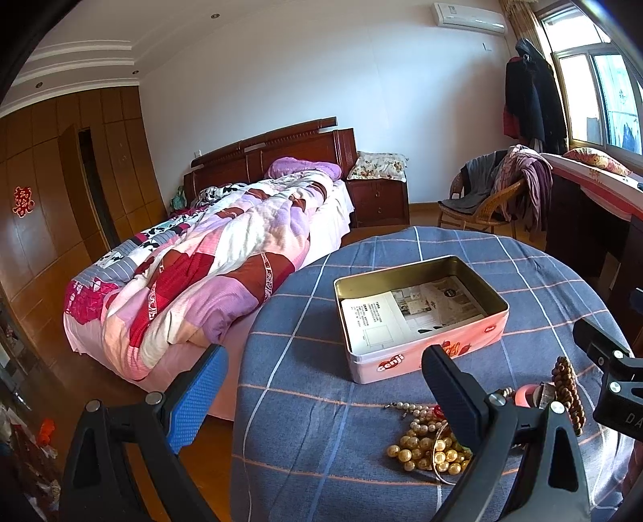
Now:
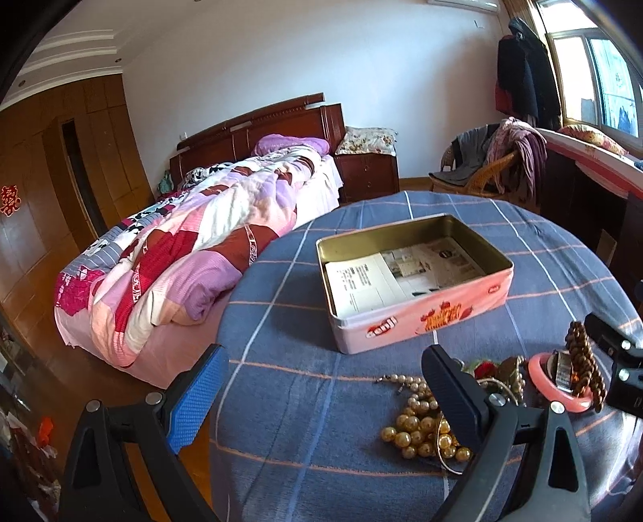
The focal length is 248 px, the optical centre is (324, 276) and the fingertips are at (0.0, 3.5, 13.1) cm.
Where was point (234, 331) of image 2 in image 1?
[259, 361]
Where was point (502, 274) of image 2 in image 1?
[498, 316]
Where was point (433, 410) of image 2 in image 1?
[431, 432]
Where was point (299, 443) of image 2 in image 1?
[320, 457]
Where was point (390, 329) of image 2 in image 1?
[398, 364]
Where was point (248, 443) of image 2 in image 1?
[275, 457]
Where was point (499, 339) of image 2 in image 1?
[492, 373]
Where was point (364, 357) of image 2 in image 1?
[374, 387]
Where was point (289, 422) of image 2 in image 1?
[310, 440]
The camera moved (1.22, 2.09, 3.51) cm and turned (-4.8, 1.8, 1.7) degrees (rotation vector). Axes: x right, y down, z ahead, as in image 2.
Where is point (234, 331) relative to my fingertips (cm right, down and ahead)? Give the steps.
Same point in image 1: (259, 361)
Lens distortion: small
With the camera's turn undone = (259, 361) rotated by (4.8, -1.8, -1.7) degrees = (255, 341)
Shift in x = 255 - 234 = 21 px
Pixels from centre = 255 - 324 = -69 px
Depth = (focal length × move right - pixels from centre × move ahead) / shift = (248 × 1.22 - (-69) × 3.51) / 21 = (302.56 - (-242.19)) / 21 = 544.75 / 21 = 25.9 cm
Right of the camera ≈ -10.1 cm
Down from the camera ≈ 6.2 cm
From the fingertips = (right, down, depth) - fingertips = (-10.1, 6.2, 25.9) - (0.0, 3.5, 13.1) = (-10.1, 2.7, 12.8) cm
Is that point where the fingertips would close? no
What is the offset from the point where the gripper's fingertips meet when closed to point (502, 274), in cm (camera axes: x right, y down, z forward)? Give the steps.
Same point in image 1: (498, 316)
Lens distortion: too large to triangulate
Estimated depth ≈ 19.2 cm
Right of the camera ≈ 17.0 cm
Down from the camera ≈ -0.2 cm
From the fingertips = (right, down, depth) - fingertips = (17.0, -0.2, 19.2) - (0.0, 3.5, 13.1) = (17.0, -3.7, 6.1) cm
Is that point where the fingertips would close? no
